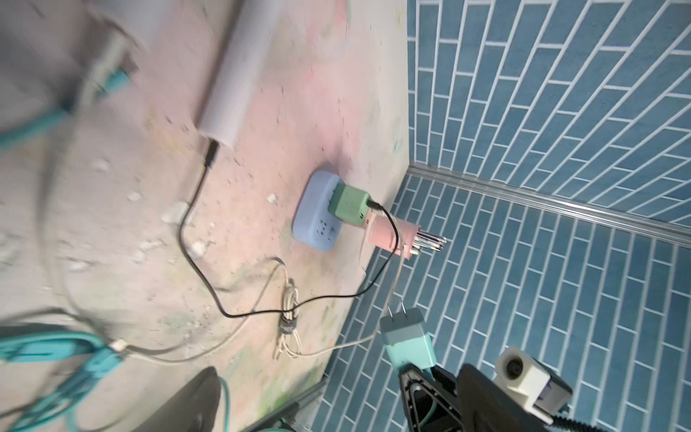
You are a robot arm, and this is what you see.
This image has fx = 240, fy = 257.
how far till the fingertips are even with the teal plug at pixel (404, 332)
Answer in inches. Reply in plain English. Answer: To be level with the teal plug at pixel (404, 332), the gripper must still advance 3.7 inches.
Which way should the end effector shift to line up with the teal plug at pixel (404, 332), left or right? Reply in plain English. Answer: For alignment with the teal plug at pixel (404, 332), the direction of travel is right.
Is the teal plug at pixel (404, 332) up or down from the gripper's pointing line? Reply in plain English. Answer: In the end effector's frame, the vertical direction toward the teal plug at pixel (404, 332) is down.
